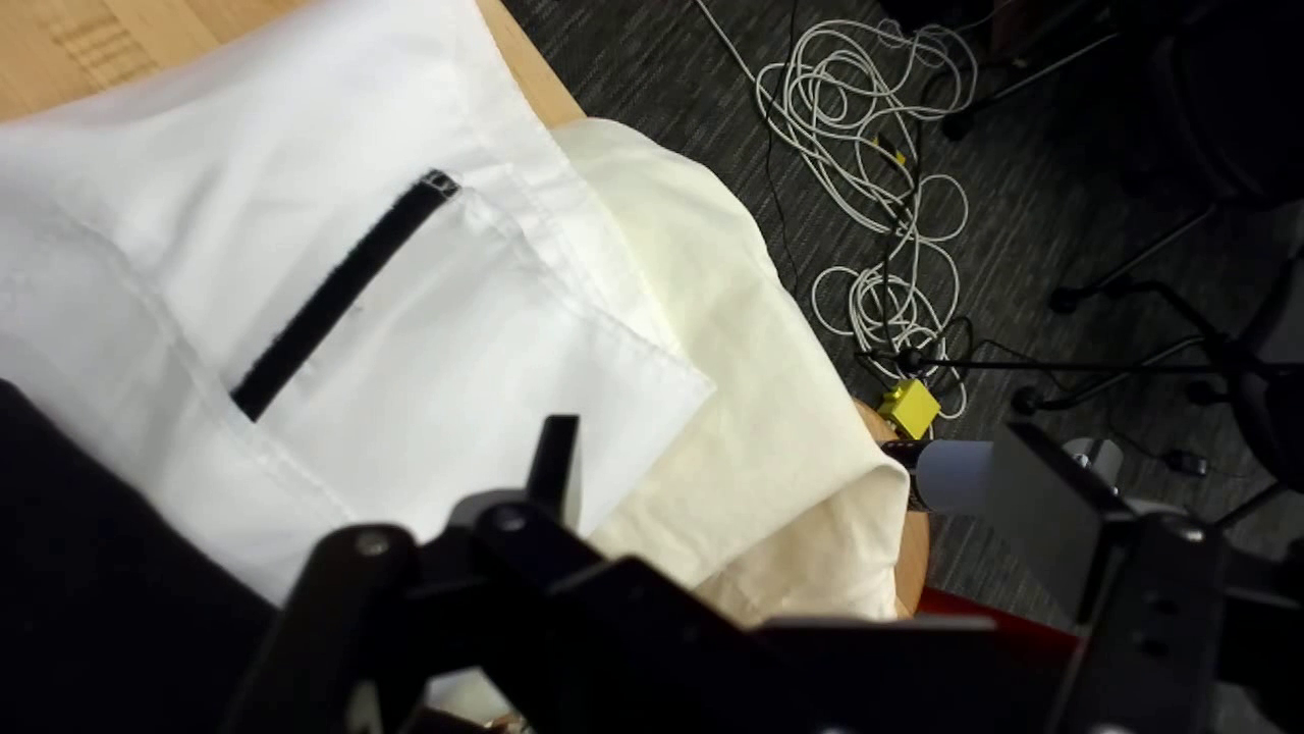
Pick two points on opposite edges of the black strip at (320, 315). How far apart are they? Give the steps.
Real span ≈ 9.3 cm
Edge pixels: (240, 408), (444, 174)
Span in the image = √((444 − 240)² + (408 − 174)²) = 310 px
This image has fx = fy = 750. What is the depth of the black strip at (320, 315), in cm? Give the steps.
Depth = focal length × real span / span in the image = 750 × 9.3 / 310 = 22.5 cm
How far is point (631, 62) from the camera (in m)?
1.415
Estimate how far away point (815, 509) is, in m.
0.317
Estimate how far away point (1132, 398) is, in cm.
197.4
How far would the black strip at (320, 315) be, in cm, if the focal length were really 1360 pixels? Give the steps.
Depth = focal length × real span / span in the image = 1360 × 9.3 / 310 = 40.8 cm
